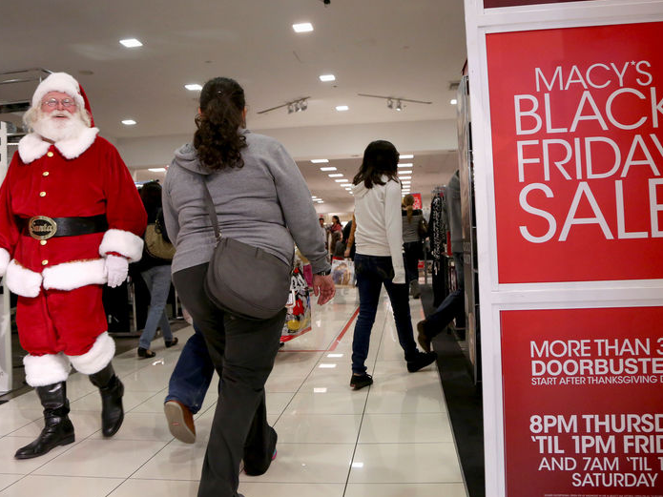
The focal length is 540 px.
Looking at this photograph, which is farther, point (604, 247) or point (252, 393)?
point (252, 393)

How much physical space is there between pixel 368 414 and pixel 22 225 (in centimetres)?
187

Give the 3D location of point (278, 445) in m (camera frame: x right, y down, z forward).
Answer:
(-0.23, 0.86, 2.34)

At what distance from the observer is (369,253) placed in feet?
10.2

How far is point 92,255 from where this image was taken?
2.44 metres

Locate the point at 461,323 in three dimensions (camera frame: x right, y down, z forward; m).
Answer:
(1.12, 0.65, 4.63)

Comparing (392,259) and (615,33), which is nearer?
(615,33)

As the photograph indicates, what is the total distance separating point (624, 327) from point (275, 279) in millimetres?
922

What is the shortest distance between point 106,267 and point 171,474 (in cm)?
96

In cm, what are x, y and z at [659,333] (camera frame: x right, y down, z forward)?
(79, 20, 128)

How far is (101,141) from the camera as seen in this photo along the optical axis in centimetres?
259

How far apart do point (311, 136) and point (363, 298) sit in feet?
31.4

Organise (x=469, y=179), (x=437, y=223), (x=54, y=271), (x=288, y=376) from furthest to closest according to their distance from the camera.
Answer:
1. (x=437, y=223)
2. (x=288, y=376)
3. (x=469, y=179)
4. (x=54, y=271)

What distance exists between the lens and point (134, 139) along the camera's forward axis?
42.1 feet

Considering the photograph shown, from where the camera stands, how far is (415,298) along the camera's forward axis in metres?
7.79

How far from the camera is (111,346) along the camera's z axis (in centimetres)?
254

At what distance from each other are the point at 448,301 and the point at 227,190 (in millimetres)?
2308

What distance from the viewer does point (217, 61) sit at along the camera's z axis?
7.63 metres

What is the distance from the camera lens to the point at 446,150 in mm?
12039

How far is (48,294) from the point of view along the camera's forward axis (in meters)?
2.36

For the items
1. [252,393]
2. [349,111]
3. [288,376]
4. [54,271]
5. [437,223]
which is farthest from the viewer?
[349,111]

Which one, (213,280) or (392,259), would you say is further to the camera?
(392,259)

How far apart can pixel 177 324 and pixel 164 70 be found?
4.05 m
